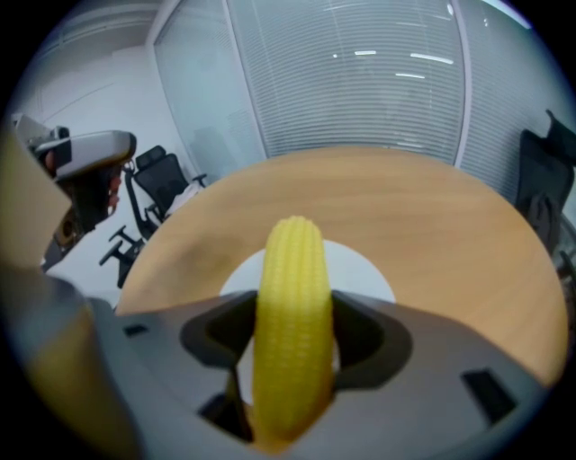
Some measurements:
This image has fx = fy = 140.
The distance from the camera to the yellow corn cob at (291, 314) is 3.0 in.
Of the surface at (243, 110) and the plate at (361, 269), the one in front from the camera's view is the plate at (361, 269).
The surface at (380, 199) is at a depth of 8.2 in.
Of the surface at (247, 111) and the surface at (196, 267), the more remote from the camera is the surface at (247, 111).
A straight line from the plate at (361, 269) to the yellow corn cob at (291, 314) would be 3.2 in long.
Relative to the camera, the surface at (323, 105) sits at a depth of 19.8 in.
